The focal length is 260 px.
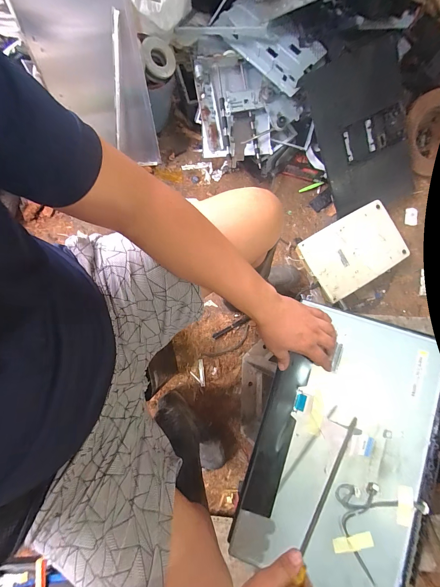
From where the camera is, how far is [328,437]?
1.399 ft

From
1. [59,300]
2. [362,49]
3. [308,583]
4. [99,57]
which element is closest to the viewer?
[59,300]

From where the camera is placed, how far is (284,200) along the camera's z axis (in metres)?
0.894

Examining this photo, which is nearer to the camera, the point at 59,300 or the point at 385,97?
the point at 59,300

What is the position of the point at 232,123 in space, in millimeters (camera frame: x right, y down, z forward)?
(39, -520, 802)

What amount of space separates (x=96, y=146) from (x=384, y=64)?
86.0cm

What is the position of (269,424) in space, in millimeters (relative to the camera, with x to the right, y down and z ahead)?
(84, 225, 448)

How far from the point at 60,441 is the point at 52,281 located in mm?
165

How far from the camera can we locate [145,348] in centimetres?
43.2

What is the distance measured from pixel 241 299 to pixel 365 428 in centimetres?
30.6

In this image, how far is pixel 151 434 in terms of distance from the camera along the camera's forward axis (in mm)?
429

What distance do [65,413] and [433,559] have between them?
586 millimetres

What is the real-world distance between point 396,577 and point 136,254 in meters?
0.612

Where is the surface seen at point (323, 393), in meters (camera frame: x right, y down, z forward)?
(0.174, 0.169, 0.439)

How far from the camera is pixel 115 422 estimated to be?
38.2cm

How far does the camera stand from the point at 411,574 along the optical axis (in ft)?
1.274

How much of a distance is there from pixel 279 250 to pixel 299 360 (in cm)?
49.3

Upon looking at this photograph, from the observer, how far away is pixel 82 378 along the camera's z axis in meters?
0.286

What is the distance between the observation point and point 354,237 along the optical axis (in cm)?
80.7

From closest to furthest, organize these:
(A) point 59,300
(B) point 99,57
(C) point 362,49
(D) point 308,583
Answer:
(A) point 59,300, (D) point 308,583, (C) point 362,49, (B) point 99,57

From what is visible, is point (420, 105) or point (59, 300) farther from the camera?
point (420, 105)

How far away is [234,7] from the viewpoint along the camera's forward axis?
73.4cm
